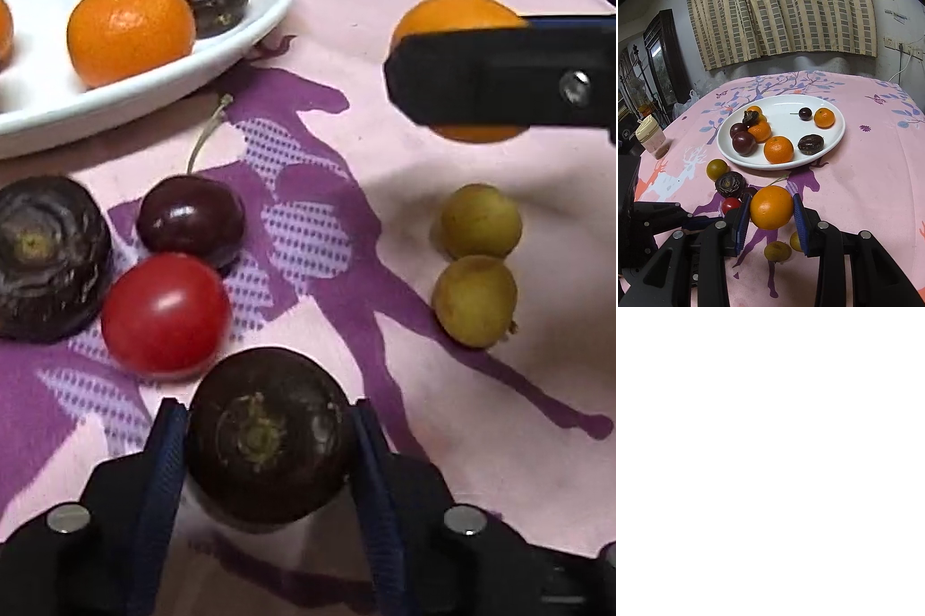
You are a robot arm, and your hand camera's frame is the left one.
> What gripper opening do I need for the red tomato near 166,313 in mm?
29
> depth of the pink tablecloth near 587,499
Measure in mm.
122
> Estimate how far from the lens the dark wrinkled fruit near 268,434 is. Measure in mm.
103
